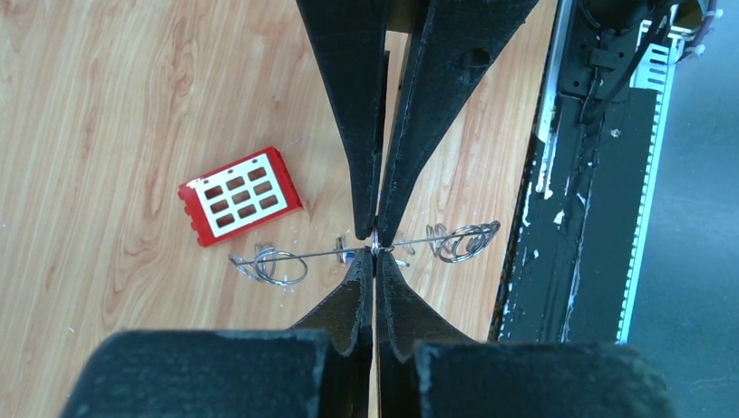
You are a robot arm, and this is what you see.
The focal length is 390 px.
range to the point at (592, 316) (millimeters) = 389
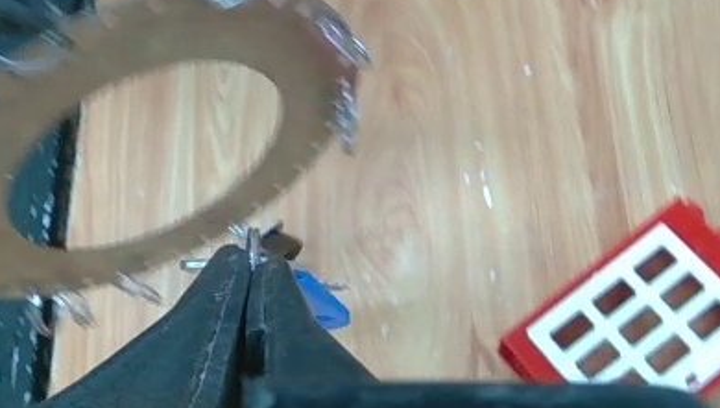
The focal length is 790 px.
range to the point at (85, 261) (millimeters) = 242
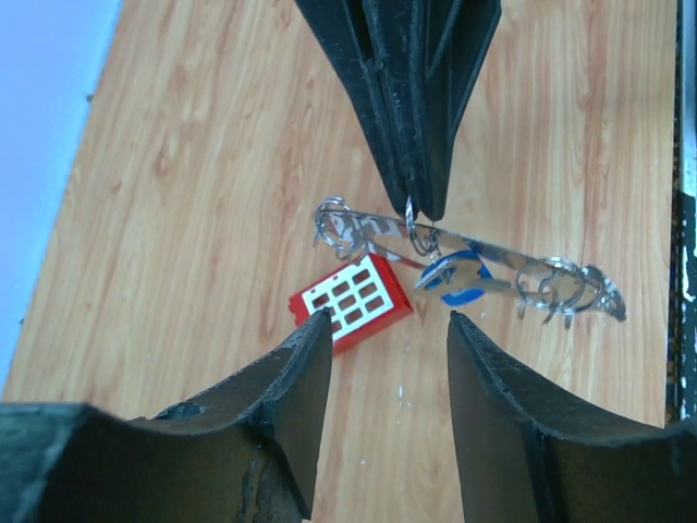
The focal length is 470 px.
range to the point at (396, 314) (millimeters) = 413
